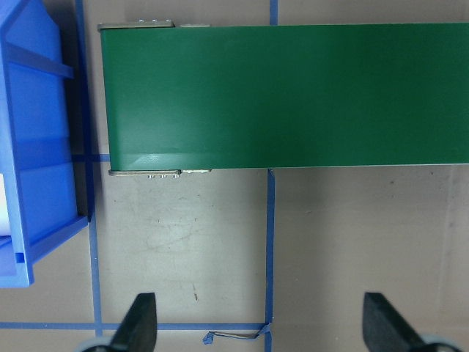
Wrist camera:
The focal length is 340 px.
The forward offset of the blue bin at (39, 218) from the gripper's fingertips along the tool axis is 20.0 centimeters.
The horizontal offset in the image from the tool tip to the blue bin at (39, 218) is 22.3 centimeters left.
